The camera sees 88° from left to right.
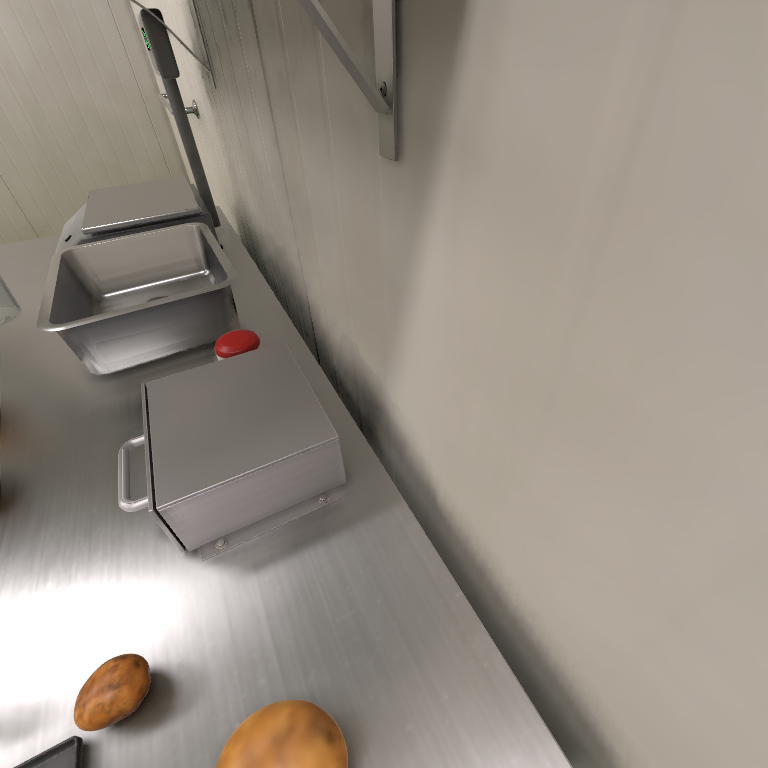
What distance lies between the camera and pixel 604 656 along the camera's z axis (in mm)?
251

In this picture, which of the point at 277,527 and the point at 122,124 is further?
the point at 122,124

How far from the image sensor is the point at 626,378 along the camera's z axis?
6.67 inches

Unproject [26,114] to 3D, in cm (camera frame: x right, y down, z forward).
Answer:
(-225.5, -170.0, 251.5)

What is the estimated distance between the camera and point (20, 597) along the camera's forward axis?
358 mm

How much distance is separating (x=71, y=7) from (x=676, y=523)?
3.718 m

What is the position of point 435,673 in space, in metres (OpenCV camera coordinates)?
(0.039, 0.219, 0.302)

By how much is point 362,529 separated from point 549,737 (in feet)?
0.674

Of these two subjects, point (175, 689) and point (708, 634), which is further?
point (175, 689)

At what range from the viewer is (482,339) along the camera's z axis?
255 millimetres

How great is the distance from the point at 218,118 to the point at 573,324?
1024 millimetres

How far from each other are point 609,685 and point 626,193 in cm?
29.0

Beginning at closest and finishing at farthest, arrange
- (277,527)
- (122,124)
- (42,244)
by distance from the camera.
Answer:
(277,527) → (42,244) → (122,124)

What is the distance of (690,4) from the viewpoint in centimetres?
11.1

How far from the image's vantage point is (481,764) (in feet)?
0.865

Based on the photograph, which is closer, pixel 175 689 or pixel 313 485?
pixel 175 689

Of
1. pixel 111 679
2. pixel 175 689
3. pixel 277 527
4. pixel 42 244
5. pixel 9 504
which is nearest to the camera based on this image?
pixel 111 679

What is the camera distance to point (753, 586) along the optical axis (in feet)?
0.491

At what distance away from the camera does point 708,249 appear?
0.416ft

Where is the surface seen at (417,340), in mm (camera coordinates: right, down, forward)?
(29, -37, 343)

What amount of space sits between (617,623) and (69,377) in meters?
0.724

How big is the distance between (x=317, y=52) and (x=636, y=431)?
1.240ft

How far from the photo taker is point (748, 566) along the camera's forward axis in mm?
149
